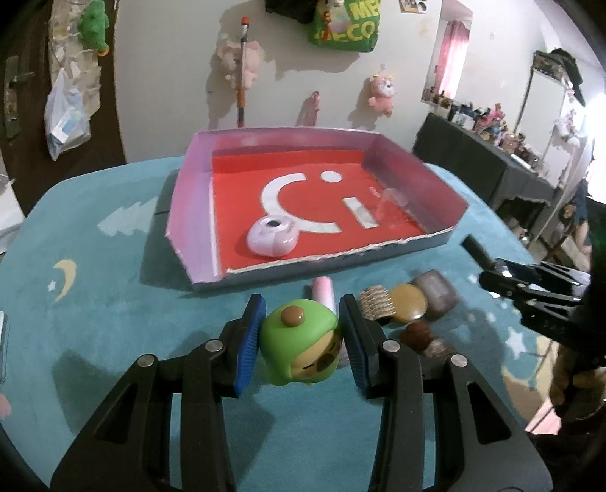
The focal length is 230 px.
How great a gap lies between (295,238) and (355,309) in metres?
0.124

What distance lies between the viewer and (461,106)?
1080mm

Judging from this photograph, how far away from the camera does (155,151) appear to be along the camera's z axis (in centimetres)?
104.4

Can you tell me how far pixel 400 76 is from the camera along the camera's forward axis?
39.37 inches

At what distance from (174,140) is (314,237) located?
118.2cm

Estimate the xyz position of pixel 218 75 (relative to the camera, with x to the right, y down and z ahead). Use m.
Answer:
(-0.395, -0.801, 0.864)

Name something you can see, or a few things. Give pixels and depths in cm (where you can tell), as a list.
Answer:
- pink-white round case (271,236): 20.4 cm
- dark table (473,159): 93.3 cm
- shallow box tray (189,211)

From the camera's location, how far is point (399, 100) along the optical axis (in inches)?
43.77

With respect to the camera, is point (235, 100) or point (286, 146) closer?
point (286, 146)

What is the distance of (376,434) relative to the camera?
0.387 feet

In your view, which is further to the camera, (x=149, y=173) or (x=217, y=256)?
(x=149, y=173)

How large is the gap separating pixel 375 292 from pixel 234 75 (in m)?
1.072

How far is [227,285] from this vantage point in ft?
0.594

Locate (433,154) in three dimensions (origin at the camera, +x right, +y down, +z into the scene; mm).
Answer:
(827, -553, 1219)

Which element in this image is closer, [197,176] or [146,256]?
[146,256]

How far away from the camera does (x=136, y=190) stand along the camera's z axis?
0.283 m

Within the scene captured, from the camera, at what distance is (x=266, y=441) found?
11.1 centimetres

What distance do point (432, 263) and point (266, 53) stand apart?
3.679 ft
